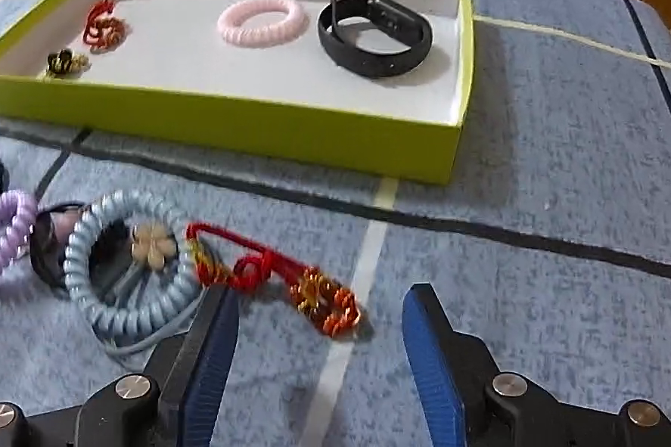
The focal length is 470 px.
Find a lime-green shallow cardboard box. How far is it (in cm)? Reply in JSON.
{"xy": [208, 104], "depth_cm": 18.3}
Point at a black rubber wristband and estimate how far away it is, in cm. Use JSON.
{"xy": [393, 19], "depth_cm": 24.8}
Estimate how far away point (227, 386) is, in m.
0.136
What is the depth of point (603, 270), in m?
0.152
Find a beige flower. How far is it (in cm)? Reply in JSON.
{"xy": [153, 244], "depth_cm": 15.9}
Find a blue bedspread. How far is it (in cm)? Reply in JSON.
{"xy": [586, 240], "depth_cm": 16.2}
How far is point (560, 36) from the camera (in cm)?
25.9
